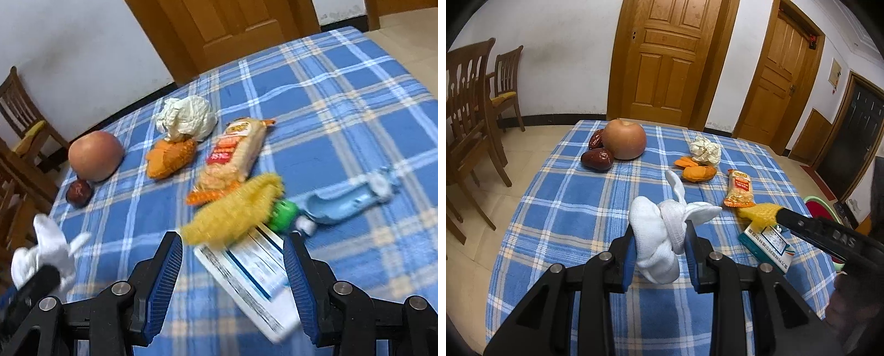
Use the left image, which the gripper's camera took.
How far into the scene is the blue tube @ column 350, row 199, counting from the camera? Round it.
6 in

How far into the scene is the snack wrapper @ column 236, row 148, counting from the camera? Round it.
9 in

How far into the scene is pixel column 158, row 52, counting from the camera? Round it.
56 in

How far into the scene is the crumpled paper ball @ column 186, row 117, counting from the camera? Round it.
10 in

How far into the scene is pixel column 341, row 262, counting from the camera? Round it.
6 in

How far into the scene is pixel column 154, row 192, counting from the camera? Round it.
11 in

